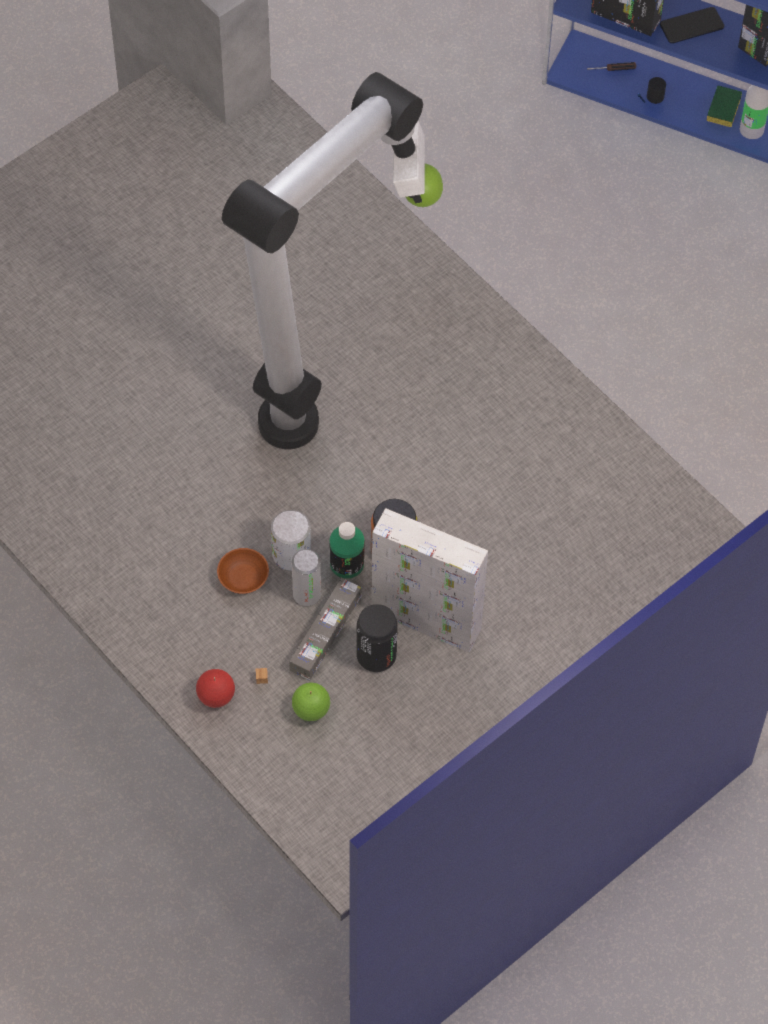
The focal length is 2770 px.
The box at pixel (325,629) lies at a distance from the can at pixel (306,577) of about 0.11 meters.
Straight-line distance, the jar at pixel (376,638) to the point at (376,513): 0.27 meters.
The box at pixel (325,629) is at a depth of 5.14 meters.
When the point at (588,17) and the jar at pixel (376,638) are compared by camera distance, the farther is the point at (588,17).
